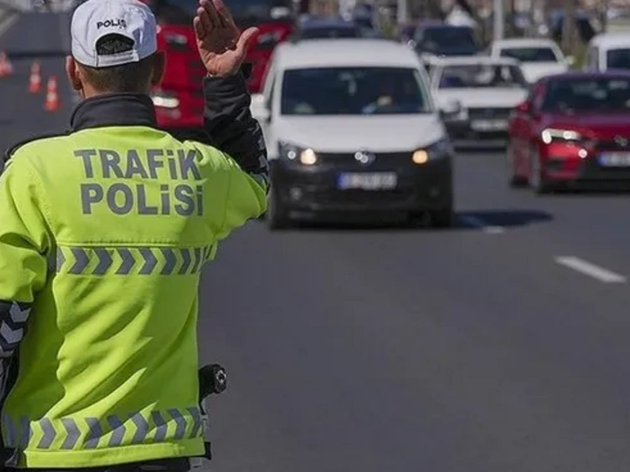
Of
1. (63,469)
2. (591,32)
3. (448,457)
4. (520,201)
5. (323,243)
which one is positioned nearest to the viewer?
(63,469)

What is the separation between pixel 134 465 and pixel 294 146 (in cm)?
1670

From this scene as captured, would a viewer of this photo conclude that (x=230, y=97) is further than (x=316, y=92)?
No

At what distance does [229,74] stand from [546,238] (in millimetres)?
15439

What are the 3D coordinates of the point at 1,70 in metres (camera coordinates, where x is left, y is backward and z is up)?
(9.43, -70.76, 4.99)

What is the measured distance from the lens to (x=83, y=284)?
457 cm

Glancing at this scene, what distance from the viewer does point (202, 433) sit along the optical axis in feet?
15.5

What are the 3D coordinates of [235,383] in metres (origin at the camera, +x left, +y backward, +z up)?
(0.39, -11.59, -0.72)

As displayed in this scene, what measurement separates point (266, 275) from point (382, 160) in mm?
4025

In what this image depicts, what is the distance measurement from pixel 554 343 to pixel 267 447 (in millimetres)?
3741

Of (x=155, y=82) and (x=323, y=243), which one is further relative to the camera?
(x=323, y=243)

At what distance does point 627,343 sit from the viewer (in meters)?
13.0

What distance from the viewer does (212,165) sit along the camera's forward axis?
4.80 meters

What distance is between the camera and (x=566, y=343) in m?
13.1

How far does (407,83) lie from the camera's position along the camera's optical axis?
22.4 metres

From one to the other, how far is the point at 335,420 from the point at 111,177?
232 inches

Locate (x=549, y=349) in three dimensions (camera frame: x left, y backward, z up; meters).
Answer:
(-1.27, -12.82, -0.62)

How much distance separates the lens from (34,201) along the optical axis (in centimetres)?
454

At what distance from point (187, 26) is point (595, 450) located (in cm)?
2631

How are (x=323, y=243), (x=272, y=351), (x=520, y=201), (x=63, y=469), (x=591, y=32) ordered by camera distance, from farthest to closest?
1. (x=591, y=32)
2. (x=520, y=201)
3. (x=323, y=243)
4. (x=272, y=351)
5. (x=63, y=469)

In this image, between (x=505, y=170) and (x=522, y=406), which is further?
(x=505, y=170)

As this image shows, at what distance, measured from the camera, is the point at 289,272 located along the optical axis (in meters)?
17.5

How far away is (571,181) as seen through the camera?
2602 cm
